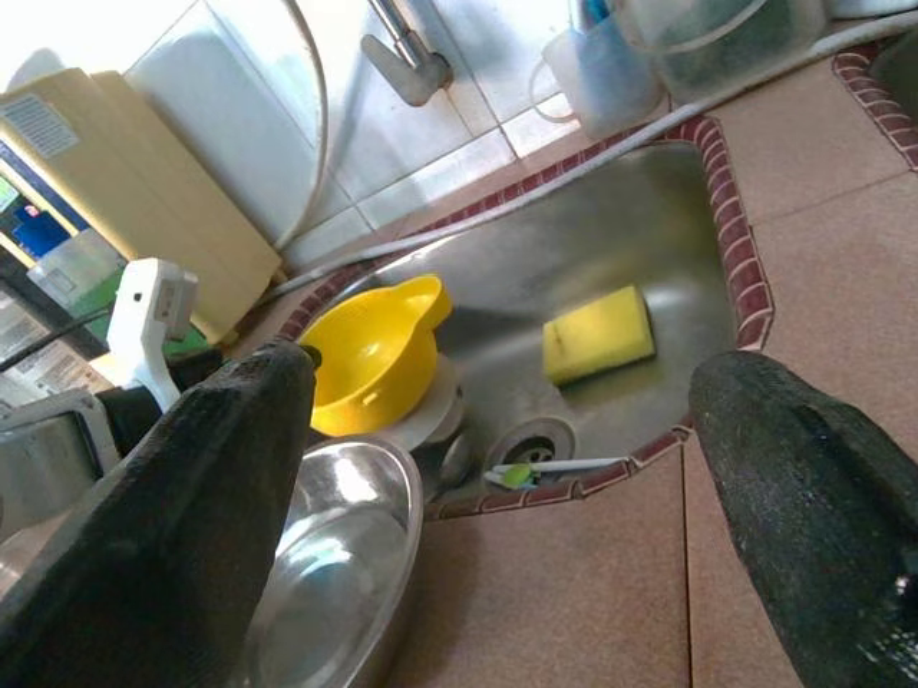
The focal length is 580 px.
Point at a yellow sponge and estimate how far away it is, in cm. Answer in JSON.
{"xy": [604, 336], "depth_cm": 50.2}
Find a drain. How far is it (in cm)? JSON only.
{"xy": [537, 440], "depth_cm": 49.9}
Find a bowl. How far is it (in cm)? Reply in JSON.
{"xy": [375, 340], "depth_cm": 41.4}
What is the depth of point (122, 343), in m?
0.312
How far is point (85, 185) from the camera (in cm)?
51.2
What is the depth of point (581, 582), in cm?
18.1
